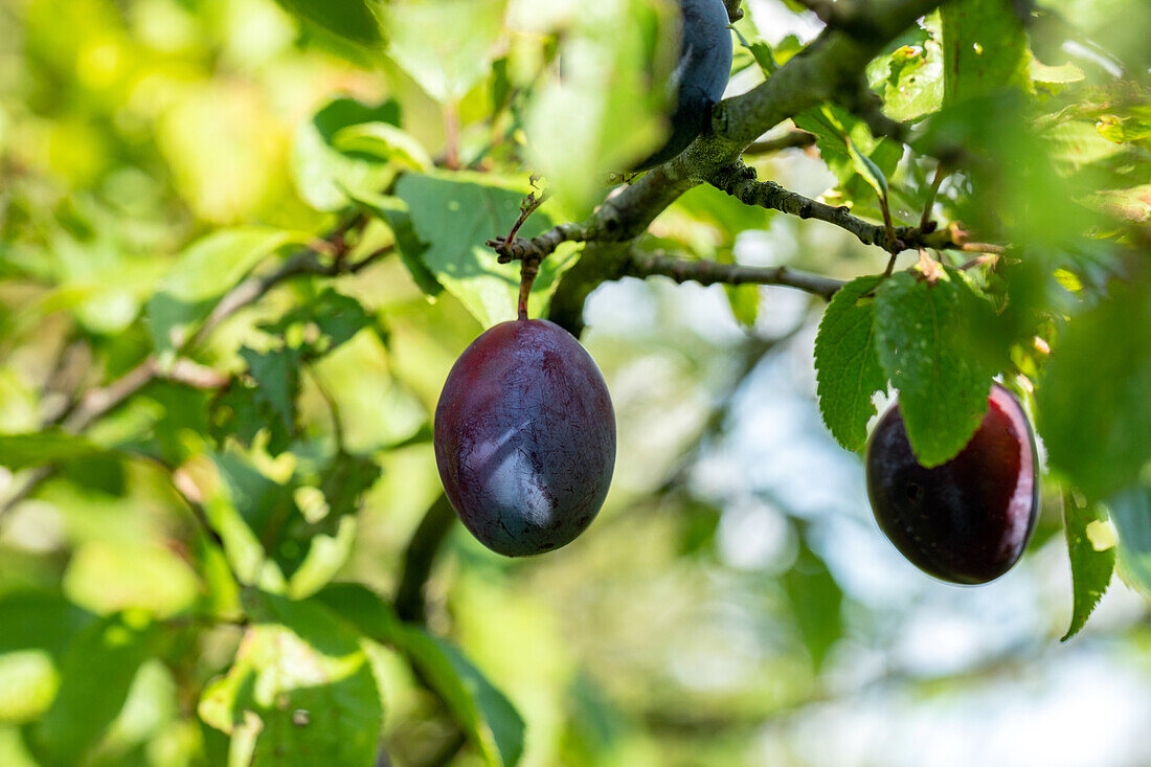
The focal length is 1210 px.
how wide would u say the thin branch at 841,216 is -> About 0.4 cm, judging by the image.
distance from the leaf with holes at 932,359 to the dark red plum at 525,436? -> Around 7.8 cm, point to point.
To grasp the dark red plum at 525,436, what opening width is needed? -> Somewhere near 3.5 cm.
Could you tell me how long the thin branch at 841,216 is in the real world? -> Approximately 5.7 cm.
